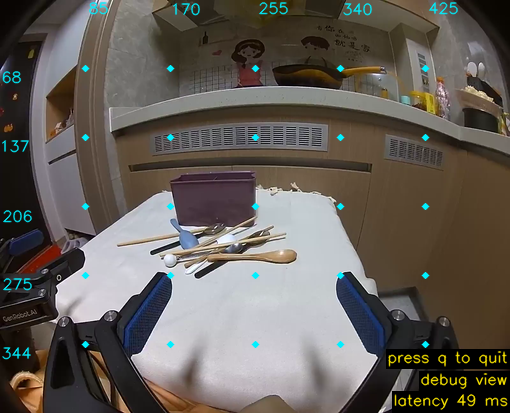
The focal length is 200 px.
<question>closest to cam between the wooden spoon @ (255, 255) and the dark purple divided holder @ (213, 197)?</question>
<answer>The wooden spoon</answer>
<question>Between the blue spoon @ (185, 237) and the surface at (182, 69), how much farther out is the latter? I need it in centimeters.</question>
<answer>58.6 cm</answer>
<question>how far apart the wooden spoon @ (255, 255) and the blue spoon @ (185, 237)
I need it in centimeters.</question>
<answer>14.3 cm</answer>
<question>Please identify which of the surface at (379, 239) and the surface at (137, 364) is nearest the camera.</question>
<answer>The surface at (137, 364)</answer>
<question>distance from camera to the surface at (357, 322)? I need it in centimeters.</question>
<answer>7.9 cm</answer>
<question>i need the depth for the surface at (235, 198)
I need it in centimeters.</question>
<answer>39.8 cm</answer>
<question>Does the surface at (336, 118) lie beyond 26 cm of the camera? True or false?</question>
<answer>True</answer>
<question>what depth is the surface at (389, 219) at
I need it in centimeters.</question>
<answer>56.9 cm</answer>
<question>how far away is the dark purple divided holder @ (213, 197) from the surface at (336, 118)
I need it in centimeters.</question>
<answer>41.2 cm</answer>
